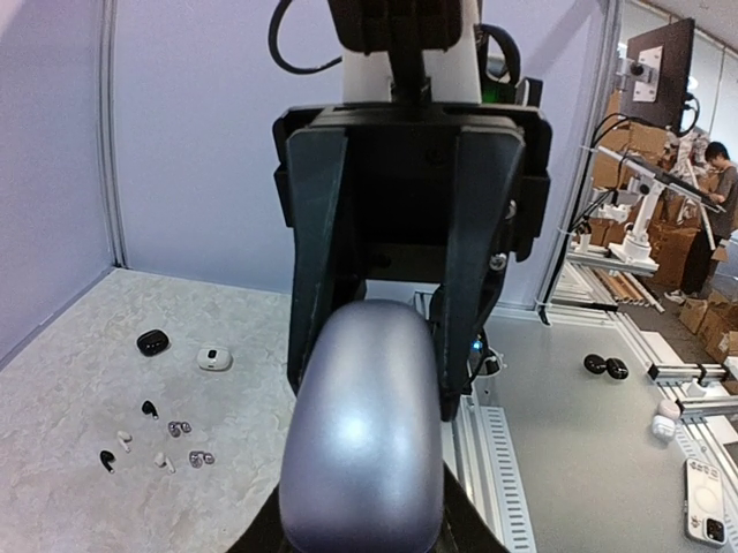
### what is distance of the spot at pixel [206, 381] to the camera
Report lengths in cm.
~54.5 centimetres.

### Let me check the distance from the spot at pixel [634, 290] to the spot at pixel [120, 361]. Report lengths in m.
~3.373 metres.

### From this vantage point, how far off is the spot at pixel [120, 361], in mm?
~547 millimetres.

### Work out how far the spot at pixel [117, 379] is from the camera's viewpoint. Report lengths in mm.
~510 millimetres.

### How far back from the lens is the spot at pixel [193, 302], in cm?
~72.7 centimetres.

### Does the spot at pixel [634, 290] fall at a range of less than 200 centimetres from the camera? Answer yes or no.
No.

